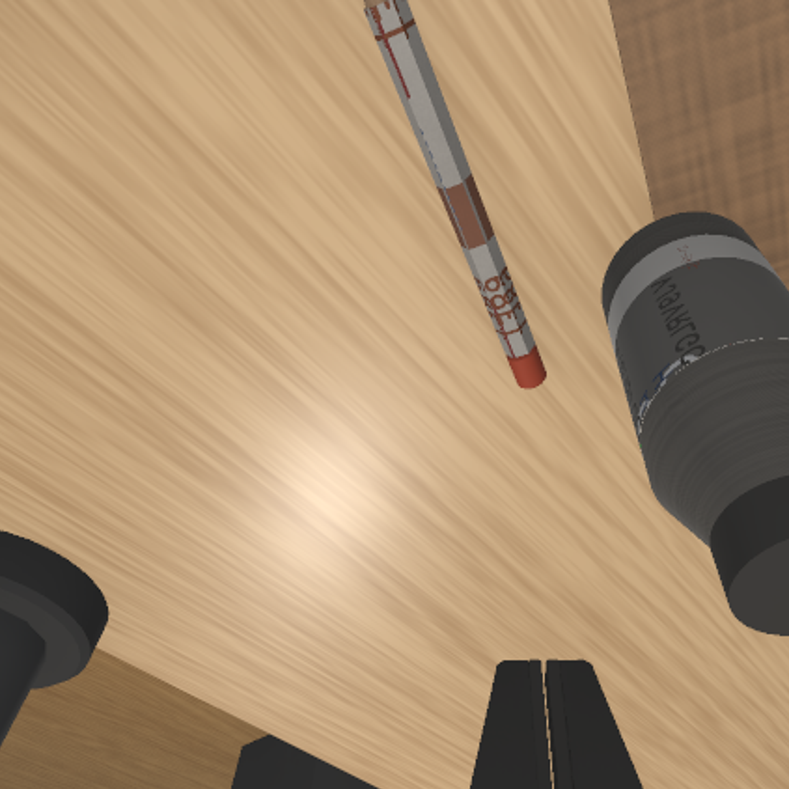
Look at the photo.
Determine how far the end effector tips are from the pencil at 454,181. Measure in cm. Roughly 12.0 cm.
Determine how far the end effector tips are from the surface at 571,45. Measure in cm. Roughly 14.0 cm.
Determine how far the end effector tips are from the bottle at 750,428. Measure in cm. Roughly 5.8 cm.
